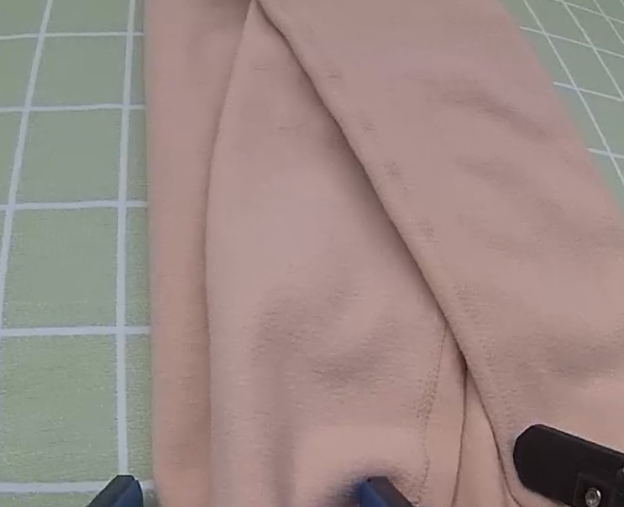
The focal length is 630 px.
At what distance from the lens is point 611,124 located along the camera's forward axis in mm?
308

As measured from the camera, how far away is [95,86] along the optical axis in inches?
9.07

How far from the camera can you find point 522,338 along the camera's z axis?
0.622 feet

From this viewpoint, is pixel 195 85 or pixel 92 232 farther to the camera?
pixel 195 85

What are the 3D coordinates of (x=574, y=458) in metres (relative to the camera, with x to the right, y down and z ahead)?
(0.070, 0.051, 0.147)

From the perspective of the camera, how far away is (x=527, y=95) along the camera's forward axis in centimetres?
25.4

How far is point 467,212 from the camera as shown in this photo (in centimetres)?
21.4

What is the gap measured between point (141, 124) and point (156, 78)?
0.061ft

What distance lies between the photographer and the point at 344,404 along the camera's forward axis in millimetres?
166

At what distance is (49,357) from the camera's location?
0.169m

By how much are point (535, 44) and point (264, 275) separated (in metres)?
0.245

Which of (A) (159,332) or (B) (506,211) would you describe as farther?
(B) (506,211)

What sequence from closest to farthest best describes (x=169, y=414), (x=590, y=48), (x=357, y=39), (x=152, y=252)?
(x=169, y=414) → (x=152, y=252) → (x=357, y=39) → (x=590, y=48)

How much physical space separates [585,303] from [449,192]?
2.40 inches

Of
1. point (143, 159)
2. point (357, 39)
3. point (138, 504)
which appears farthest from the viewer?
point (357, 39)

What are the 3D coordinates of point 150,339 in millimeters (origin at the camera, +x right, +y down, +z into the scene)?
(-46, 24, 173)

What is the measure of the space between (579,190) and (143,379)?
0.174 m

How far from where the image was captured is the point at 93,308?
18.1 centimetres

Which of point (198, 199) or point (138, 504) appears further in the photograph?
point (198, 199)

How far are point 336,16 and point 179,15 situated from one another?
6.5 cm

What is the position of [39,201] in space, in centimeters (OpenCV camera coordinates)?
(-9.0, -2.0, 19.7)

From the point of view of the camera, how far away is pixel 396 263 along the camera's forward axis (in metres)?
0.197

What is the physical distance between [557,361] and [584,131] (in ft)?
0.513
